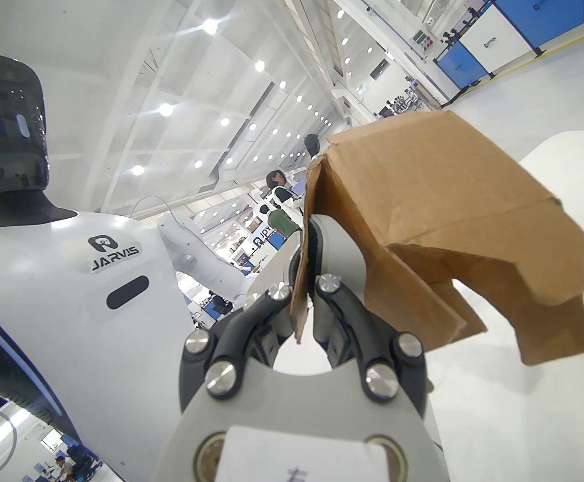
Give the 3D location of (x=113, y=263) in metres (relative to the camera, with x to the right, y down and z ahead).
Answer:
(-0.260, 0.042, 0.282)

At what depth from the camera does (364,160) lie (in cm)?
12.2

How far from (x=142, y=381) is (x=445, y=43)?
25.358 ft

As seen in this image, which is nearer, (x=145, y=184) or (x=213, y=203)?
(x=145, y=184)

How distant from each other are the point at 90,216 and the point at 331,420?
0.441m

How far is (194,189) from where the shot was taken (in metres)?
6.643

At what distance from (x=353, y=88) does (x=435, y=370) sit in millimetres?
7968

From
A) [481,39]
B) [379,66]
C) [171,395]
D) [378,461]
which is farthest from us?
[379,66]

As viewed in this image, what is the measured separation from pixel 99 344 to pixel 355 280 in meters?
0.345

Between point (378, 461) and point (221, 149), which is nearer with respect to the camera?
point (378, 461)

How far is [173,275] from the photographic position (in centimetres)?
39.9

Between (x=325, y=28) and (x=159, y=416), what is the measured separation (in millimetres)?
8013

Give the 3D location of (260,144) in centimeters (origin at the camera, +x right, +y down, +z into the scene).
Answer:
(-135.2, -291.6, 711.1)

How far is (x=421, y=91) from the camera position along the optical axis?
5.975m

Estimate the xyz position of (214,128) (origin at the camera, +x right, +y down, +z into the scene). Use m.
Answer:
(-2.401, -2.866, 5.850)

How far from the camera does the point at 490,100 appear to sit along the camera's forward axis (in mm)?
3453

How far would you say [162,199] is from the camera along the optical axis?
5813mm

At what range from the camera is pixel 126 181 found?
4885mm

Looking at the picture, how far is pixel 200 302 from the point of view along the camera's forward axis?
194.97 inches

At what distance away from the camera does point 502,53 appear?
3.740 meters

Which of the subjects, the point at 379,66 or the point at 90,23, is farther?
the point at 379,66

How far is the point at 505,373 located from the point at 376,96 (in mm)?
7794

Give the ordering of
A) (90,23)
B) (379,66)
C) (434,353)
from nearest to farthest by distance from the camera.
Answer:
(434,353) → (90,23) → (379,66)
